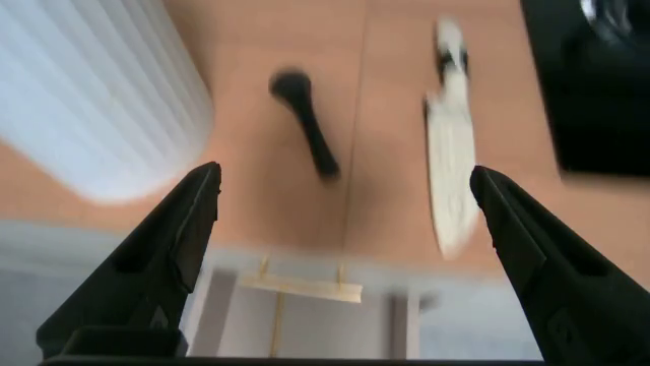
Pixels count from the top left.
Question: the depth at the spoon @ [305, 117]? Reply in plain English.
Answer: Along the camera's viewing axis, the spoon @ [305, 117] is 35.3 centimetres out.

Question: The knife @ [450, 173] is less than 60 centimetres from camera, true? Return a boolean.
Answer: true

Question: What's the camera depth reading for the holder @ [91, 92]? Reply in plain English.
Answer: The depth of the holder @ [91, 92] is 21.7 centimetres.

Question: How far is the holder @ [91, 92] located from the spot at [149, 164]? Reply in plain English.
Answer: The spot at [149, 164] lies at a distance from the holder @ [91, 92] of about 8.6 centimetres.

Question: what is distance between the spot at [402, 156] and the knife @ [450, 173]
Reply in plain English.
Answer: Measured point to point, the spot at [402, 156] and the knife @ [450, 173] are 5.1 centimetres apart.

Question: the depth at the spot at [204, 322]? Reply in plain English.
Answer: The spot at [204, 322] has a depth from the camera of 54.0 centimetres.

